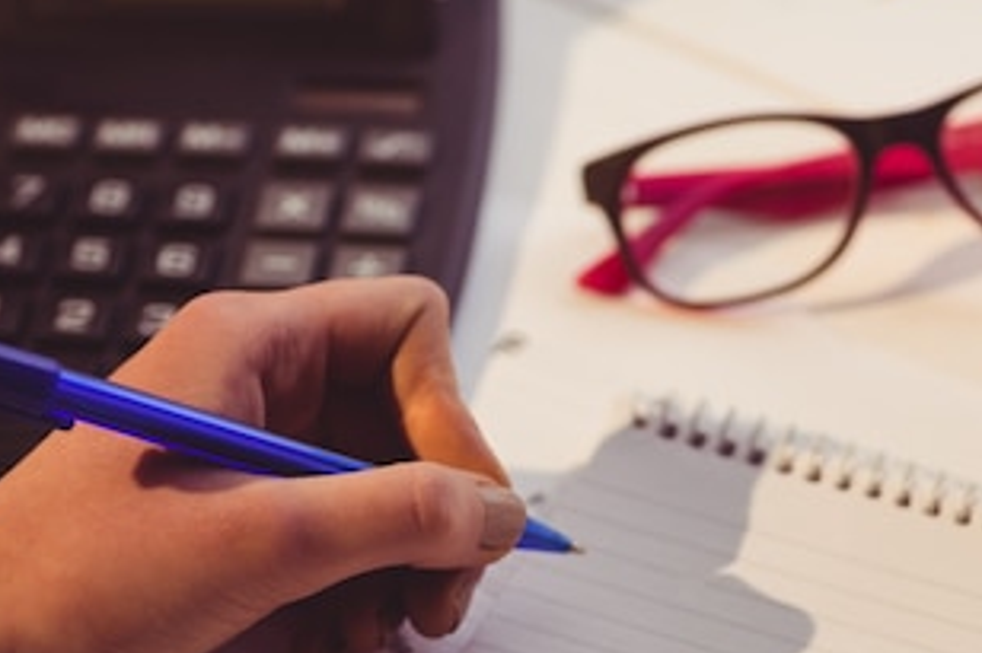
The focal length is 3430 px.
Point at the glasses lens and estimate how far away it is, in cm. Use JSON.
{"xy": [741, 208], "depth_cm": 77.9}
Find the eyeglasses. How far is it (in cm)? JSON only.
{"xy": [836, 170], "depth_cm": 77.5}
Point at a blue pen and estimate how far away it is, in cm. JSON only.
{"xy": [84, 399], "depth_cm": 63.7}
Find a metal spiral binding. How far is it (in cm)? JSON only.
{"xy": [887, 482], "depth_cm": 69.5}
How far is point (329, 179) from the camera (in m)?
0.751
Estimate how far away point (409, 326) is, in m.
0.682
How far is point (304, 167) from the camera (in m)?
0.752
